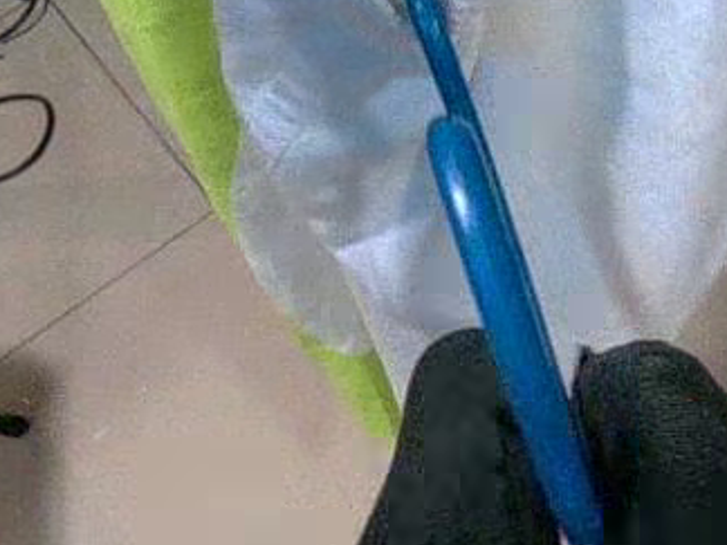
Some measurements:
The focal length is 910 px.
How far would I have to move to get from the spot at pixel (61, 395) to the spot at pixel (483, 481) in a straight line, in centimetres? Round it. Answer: ~108 centimetres
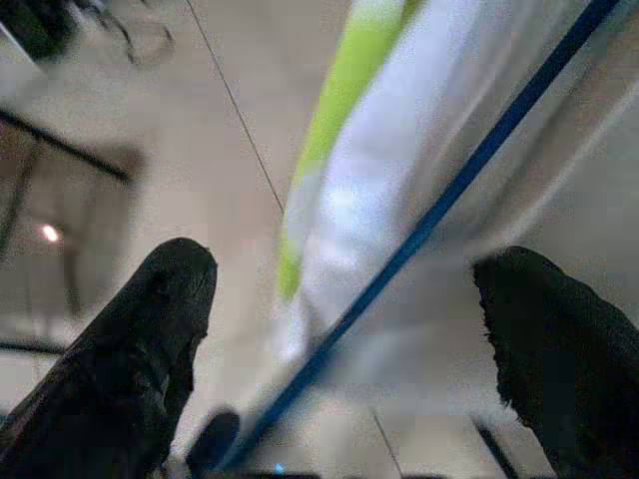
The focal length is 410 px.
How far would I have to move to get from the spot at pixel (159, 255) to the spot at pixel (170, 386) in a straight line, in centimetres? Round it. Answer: ~3 centimetres
